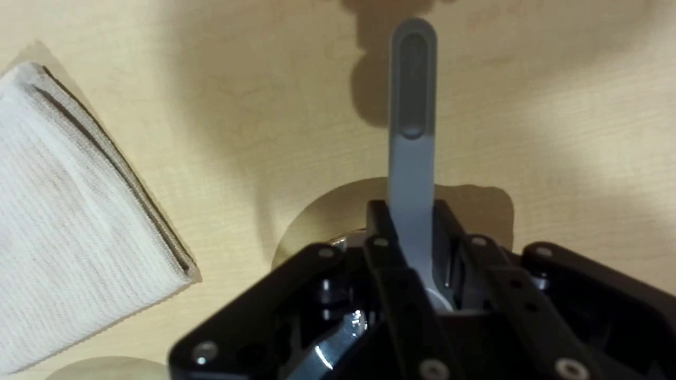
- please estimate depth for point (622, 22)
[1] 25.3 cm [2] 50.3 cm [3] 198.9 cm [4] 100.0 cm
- 1
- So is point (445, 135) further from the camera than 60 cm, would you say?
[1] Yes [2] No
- 2
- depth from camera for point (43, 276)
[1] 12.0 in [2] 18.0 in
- 1
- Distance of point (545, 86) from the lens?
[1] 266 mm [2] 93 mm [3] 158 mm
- 1
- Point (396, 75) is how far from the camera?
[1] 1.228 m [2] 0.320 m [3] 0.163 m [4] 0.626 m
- 3
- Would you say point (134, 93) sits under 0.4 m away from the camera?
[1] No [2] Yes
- 2
